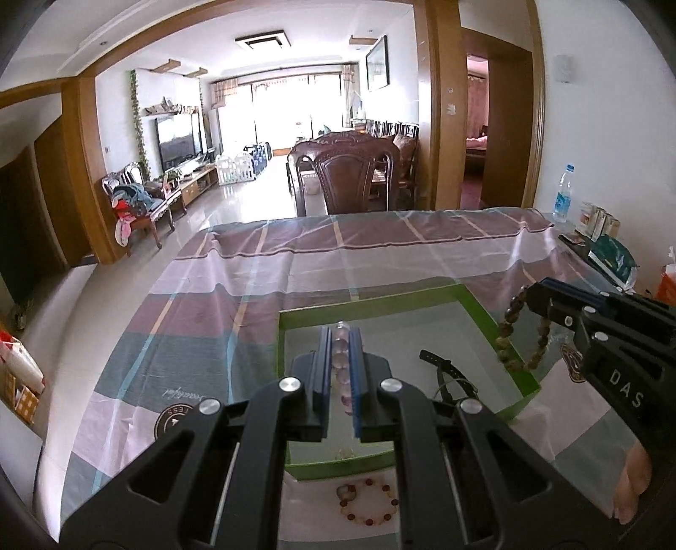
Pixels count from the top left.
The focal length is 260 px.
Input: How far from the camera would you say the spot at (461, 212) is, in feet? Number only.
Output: 2.6
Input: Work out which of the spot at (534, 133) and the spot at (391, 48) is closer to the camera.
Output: spot at (534, 133)
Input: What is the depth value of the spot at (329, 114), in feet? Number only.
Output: 16.6
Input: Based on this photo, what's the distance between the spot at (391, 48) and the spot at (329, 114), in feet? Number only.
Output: 8.9
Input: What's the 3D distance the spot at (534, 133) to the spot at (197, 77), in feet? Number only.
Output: 19.1
